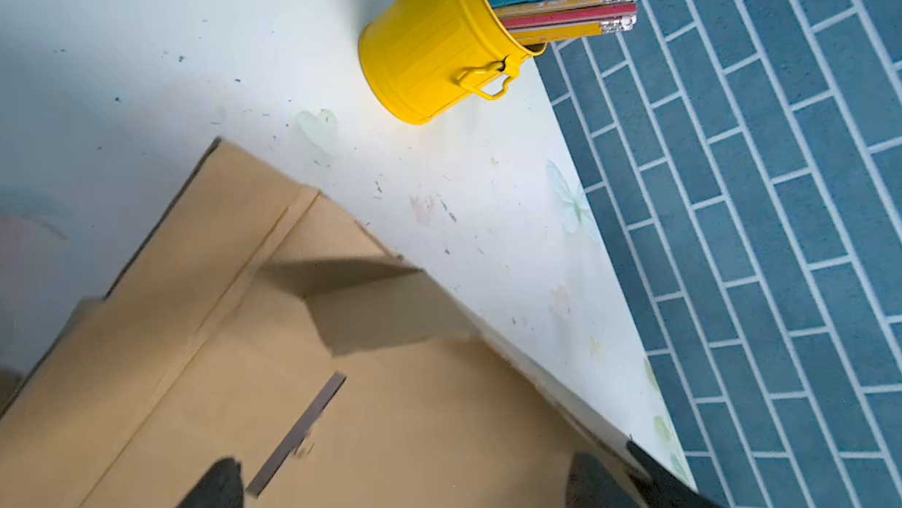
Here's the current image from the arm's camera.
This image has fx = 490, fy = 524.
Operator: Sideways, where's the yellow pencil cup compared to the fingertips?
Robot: Right: 0.03 m.
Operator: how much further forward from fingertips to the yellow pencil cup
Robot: 0.30 m.
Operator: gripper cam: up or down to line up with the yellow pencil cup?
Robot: Up.
